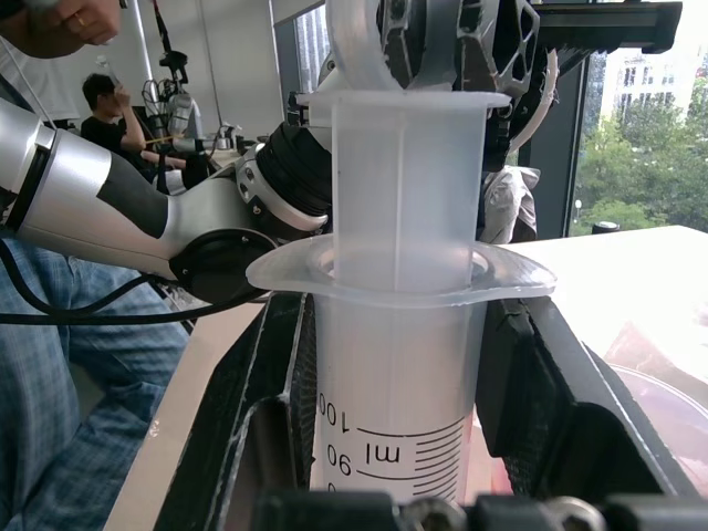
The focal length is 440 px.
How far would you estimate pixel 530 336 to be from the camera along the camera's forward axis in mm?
67

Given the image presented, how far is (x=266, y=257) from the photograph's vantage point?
0.09 m

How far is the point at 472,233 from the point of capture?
0.07 m

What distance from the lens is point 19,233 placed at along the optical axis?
229 millimetres

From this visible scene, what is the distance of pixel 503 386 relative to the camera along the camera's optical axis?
7.1 centimetres

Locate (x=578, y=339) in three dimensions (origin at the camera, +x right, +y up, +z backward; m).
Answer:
(0.035, -0.011, -0.067)

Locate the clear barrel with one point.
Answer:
(398, 375)

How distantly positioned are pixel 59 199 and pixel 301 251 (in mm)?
197

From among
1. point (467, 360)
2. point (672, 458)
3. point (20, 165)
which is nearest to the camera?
point (672, 458)

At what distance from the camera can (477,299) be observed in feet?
0.23

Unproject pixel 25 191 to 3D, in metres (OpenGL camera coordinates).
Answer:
(-0.163, 0.037, -0.218)

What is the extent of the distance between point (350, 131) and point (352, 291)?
26 mm

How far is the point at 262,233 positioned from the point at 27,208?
0.394 ft

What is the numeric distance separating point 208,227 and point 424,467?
20.3 cm

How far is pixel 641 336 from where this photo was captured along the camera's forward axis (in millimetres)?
349

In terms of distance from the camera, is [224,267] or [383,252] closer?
[383,252]

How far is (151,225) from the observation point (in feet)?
0.82

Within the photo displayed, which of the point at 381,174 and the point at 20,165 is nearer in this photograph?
the point at 381,174
